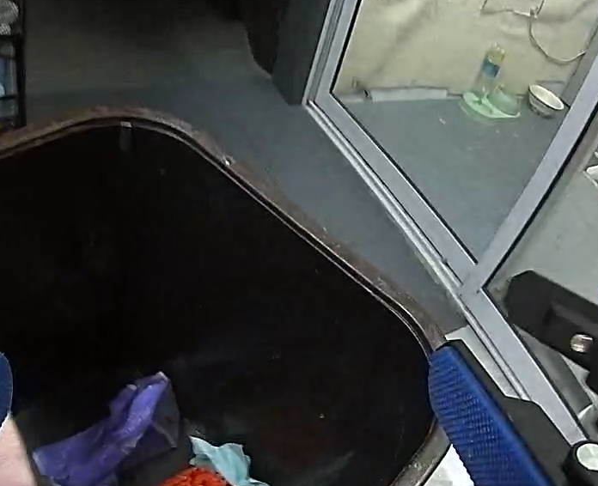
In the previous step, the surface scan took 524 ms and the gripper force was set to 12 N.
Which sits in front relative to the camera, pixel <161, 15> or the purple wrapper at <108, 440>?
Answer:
The purple wrapper at <108, 440>
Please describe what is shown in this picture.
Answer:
The picture shows a dark surface with a brown rim holding a few crumpled, colourful items, beside a metal-framed glass panel with several objects on the floor behind it.
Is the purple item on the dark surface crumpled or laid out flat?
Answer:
Crumpled
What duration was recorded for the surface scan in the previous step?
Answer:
524 ms
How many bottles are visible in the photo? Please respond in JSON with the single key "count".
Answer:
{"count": 1}
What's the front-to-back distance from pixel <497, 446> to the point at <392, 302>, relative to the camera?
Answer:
Approx. 19.8 cm
